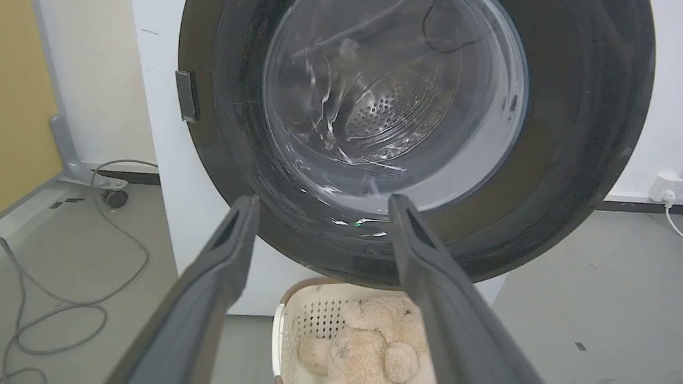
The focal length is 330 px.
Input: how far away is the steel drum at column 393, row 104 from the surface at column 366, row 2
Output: Around 14.5 cm.
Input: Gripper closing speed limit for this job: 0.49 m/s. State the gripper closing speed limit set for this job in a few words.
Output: 0.49 m/s
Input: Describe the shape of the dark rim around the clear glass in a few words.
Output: A round ring
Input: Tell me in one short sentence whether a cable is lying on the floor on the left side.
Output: Yes, a cable is lying on the floor on the left.
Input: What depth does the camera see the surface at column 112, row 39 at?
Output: It's roughly 85.3 cm from the lens.
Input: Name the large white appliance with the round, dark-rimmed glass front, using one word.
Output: Washer
